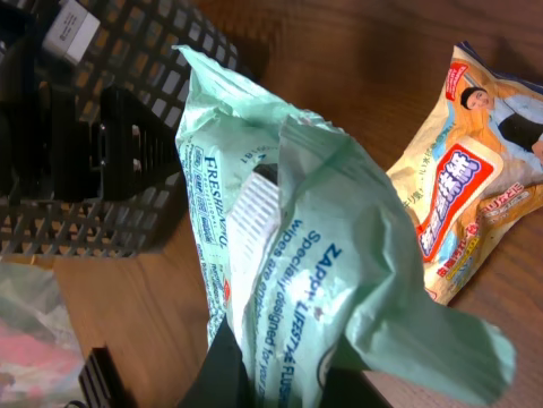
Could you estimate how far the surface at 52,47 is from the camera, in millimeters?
223mm.

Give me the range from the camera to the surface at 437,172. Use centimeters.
Looks like 27.1cm.

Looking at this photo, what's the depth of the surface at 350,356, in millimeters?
Depth: 67mm.

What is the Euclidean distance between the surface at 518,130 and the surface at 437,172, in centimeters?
They're about 5.7cm apart.

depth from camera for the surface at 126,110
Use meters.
Somewhere near 0.209m.

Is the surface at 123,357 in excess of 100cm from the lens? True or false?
false

